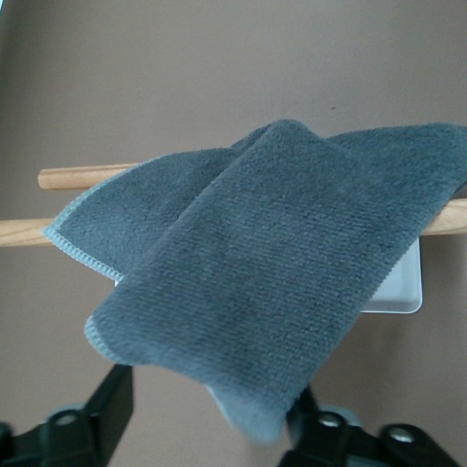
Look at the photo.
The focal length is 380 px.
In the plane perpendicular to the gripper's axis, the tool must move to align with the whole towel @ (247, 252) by 2cm to the right and 6cm up.
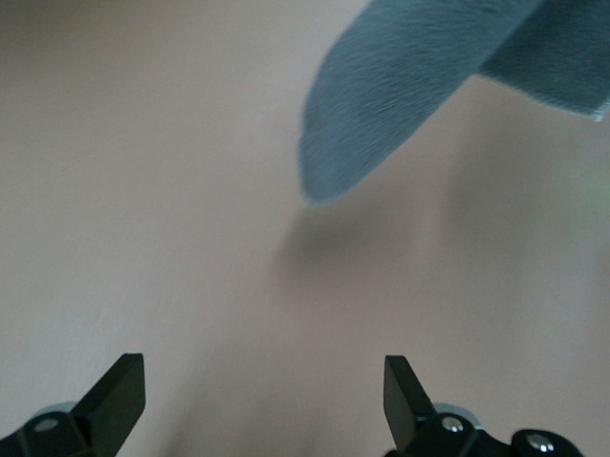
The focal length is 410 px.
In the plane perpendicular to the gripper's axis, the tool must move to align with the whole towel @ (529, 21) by 13cm to the right and 15cm up.
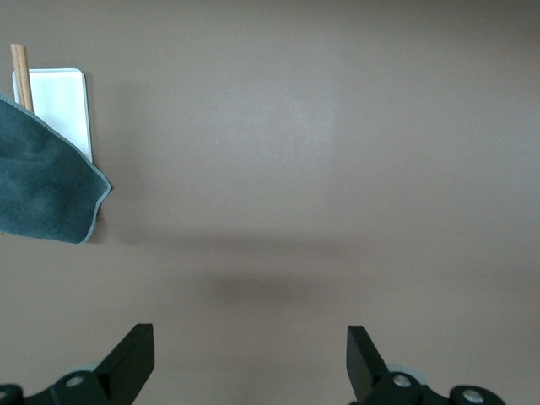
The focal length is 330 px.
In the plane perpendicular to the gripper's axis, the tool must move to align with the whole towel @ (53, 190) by 28cm to the left and 6cm up.
